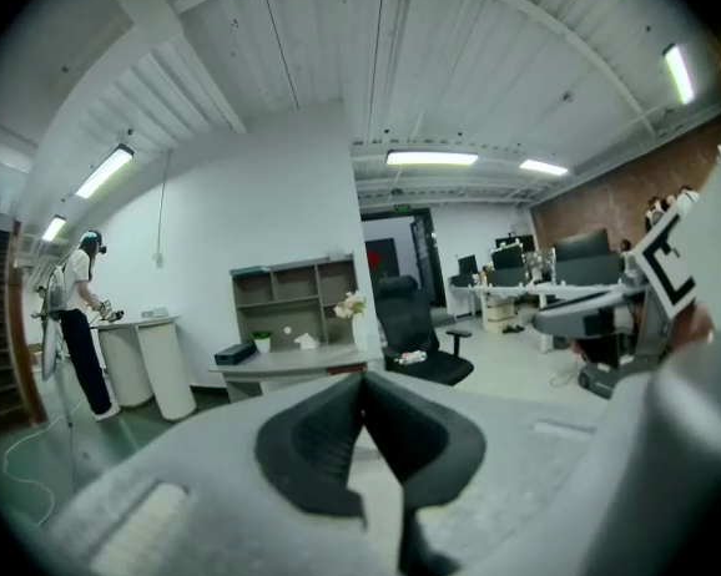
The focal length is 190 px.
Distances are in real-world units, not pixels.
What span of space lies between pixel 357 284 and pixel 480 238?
3.811 m

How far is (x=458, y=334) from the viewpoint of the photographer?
1.231 m

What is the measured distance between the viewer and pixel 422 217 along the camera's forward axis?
3857 millimetres

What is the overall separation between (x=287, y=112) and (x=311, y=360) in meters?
2.052

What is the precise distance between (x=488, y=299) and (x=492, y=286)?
12.22 inches

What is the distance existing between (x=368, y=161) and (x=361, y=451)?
2981 millimetres

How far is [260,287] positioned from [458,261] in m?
3.360

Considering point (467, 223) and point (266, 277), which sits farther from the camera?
point (467, 223)

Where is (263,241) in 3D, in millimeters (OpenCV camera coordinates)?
(-712, -343, 1267)

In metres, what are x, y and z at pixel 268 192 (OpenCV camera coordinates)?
(-0.707, -0.737, 1.263)

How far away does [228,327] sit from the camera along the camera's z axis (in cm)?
126.5

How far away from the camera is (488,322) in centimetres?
261.6

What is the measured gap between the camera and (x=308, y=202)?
127.7 cm

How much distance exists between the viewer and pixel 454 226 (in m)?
3.665

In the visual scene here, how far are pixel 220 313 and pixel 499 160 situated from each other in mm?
3789

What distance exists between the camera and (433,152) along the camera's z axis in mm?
1651

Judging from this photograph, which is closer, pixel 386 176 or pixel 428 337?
pixel 428 337

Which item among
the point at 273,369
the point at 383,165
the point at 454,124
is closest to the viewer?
the point at 273,369

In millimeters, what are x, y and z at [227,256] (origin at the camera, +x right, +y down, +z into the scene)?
(-1026, -240, 1257)

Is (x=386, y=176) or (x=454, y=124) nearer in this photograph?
(x=454, y=124)

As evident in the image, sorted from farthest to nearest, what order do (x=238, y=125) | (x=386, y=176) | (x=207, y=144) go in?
(x=386, y=176), (x=207, y=144), (x=238, y=125)

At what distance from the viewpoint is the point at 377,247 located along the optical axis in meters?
4.560

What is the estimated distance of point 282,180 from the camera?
126.6 centimetres
